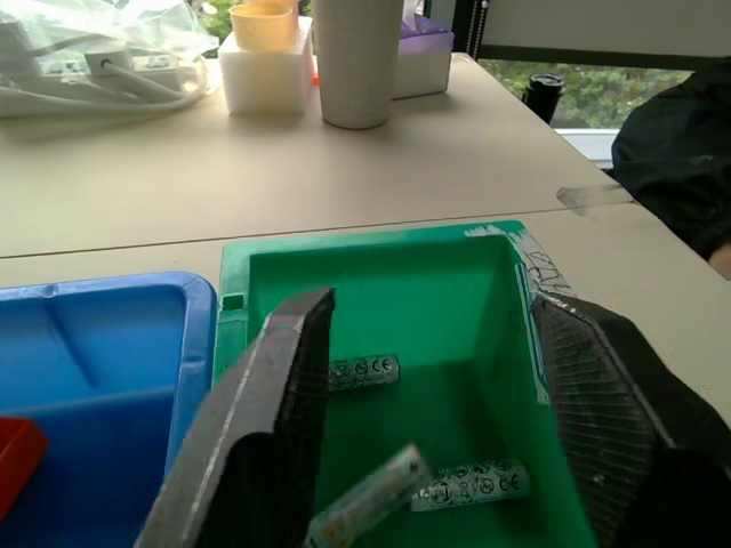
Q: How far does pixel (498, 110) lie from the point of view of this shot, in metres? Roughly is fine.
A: It's roughly 0.49 metres from the lens.
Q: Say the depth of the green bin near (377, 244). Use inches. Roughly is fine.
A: I'd estimate 7 inches.
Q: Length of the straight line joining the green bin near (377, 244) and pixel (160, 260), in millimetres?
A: My estimate is 163 millimetres.
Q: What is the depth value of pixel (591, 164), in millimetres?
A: Its depth is about 401 millimetres.
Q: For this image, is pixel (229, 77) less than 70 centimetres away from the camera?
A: yes
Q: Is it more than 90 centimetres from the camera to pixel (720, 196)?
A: no
